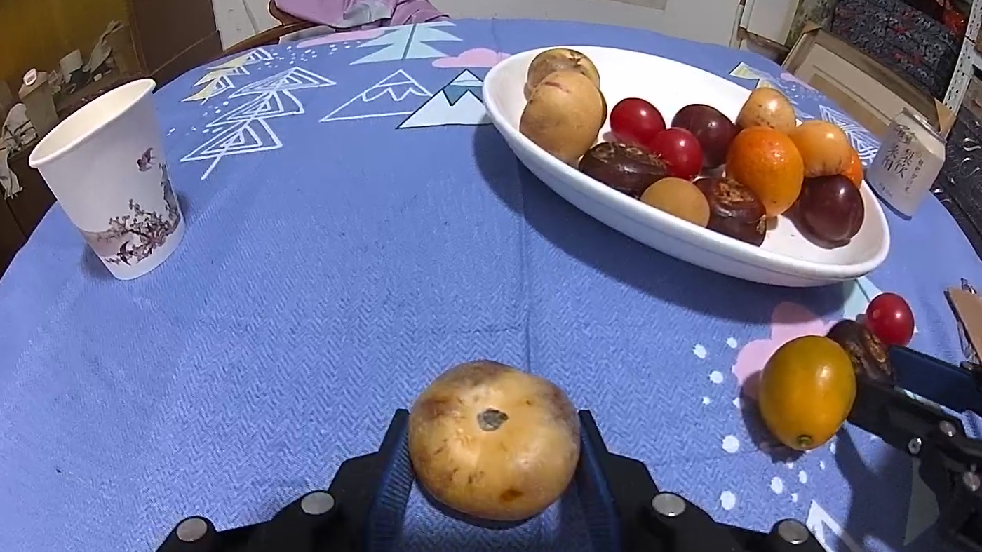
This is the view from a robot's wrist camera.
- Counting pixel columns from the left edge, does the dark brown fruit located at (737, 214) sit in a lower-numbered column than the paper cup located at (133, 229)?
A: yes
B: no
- B: no
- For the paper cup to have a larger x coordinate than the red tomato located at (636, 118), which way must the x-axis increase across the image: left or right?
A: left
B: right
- A: left
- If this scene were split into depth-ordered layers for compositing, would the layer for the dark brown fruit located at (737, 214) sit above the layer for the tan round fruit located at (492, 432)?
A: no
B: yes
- A: no
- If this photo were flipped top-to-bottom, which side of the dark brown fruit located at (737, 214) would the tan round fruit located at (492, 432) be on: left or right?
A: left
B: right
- A: left
